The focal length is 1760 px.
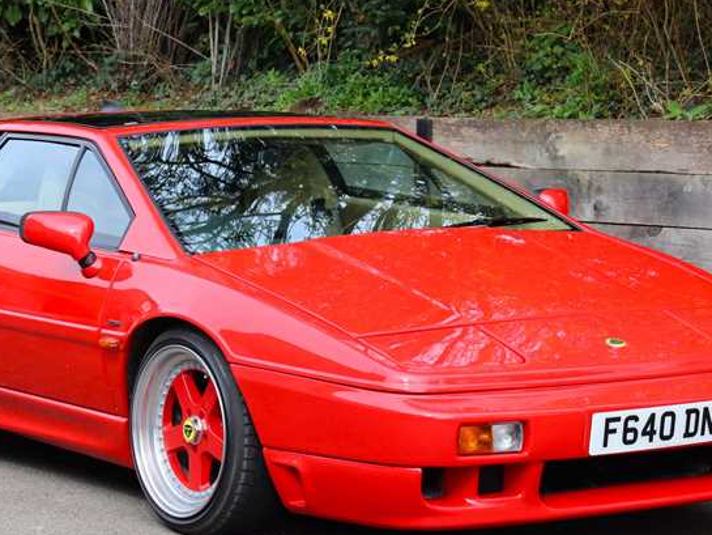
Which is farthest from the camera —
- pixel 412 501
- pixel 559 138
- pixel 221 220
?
pixel 559 138

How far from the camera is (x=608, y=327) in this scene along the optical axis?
201 inches

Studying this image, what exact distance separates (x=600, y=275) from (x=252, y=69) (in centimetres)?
636

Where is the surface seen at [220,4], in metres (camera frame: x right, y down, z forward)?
(-0.88, -1.69, 11.31)

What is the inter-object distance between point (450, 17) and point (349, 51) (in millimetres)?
729

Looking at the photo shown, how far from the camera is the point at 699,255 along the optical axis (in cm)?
771

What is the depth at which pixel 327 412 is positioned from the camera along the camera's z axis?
481 centimetres

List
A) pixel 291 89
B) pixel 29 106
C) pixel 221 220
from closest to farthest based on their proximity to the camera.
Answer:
pixel 221 220 < pixel 291 89 < pixel 29 106

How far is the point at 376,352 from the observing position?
479cm

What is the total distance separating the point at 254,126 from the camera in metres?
6.25

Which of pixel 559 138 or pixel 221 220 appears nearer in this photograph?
pixel 221 220

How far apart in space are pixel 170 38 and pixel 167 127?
622 cm

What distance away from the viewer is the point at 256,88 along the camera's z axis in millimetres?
11016

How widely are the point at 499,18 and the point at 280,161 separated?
407 cm

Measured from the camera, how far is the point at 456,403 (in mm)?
4654

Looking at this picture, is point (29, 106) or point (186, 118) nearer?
point (186, 118)

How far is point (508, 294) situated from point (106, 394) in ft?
4.44

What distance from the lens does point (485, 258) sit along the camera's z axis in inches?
221

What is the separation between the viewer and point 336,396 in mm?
4781

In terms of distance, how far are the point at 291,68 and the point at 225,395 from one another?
6533 mm

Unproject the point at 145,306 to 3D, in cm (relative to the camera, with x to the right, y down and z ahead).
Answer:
(-65, 12, 542)

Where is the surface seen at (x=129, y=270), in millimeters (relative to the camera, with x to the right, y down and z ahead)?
(-718, 8, 5570)
